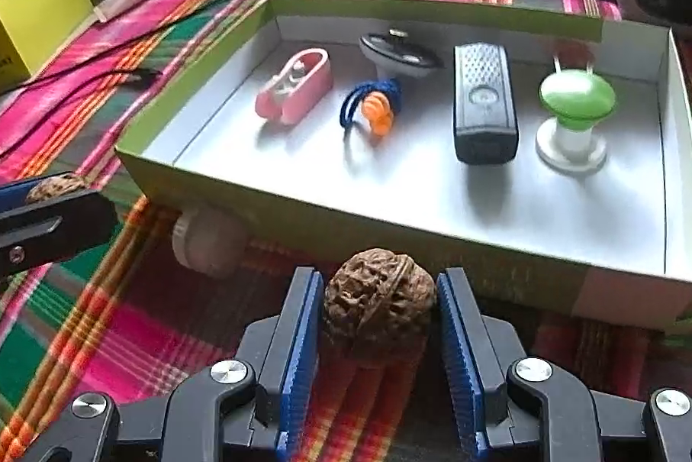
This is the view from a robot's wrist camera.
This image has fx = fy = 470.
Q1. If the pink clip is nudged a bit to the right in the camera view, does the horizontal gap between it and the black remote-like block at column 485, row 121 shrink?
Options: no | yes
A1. yes

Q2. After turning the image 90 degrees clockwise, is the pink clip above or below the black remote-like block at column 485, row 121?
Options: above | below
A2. above

